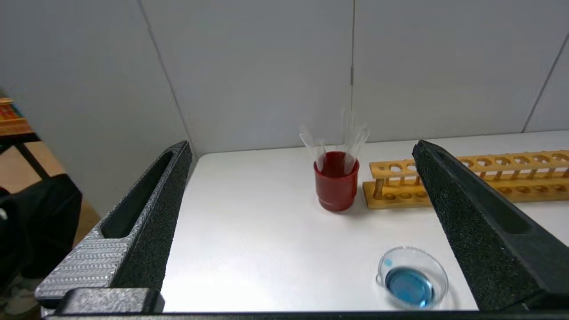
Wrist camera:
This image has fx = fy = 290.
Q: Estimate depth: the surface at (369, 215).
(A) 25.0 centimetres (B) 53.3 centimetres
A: (B)
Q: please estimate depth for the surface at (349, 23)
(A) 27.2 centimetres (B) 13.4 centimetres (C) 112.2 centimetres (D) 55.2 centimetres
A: (D)
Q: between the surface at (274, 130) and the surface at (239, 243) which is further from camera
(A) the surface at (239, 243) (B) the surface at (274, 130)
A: (B)
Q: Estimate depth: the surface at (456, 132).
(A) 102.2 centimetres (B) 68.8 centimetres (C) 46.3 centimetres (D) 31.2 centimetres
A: (B)
